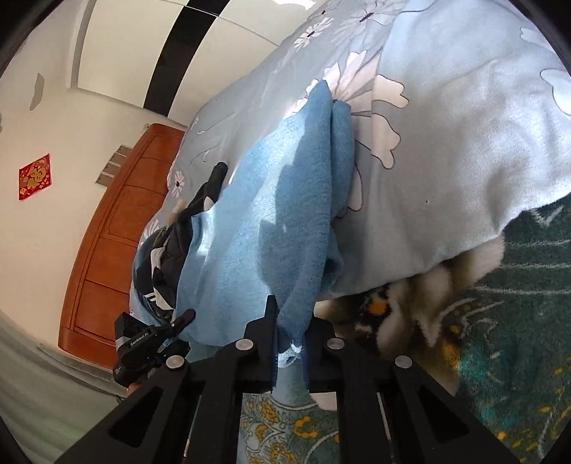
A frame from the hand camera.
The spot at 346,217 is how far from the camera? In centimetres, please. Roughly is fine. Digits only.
13
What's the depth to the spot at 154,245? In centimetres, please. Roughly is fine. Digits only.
63
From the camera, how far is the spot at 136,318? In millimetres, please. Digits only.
782
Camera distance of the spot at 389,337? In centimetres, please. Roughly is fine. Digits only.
10
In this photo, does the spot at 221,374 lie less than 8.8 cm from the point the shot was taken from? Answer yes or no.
yes
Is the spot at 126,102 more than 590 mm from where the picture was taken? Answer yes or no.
yes
